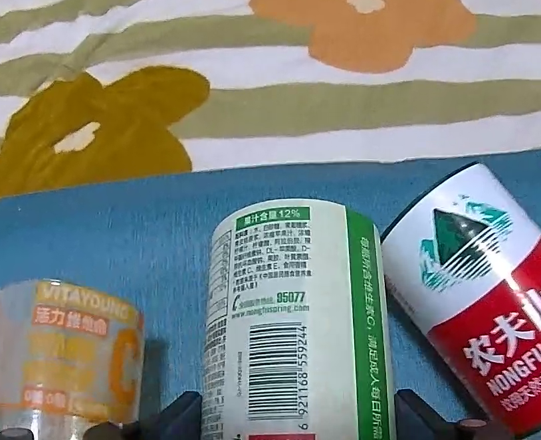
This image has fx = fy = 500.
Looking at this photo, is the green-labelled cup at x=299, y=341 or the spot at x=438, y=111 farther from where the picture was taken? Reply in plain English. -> The spot at x=438, y=111, by depth.
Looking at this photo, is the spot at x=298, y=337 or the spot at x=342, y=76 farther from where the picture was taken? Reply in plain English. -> The spot at x=342, y=76, by depth.
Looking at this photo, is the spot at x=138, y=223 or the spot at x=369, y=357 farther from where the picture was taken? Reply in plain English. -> The spot at x=138, y=223, by depth.
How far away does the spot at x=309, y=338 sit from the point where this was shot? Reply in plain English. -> It's 125 mm away.
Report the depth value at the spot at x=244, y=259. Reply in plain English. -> That's 141 mm.
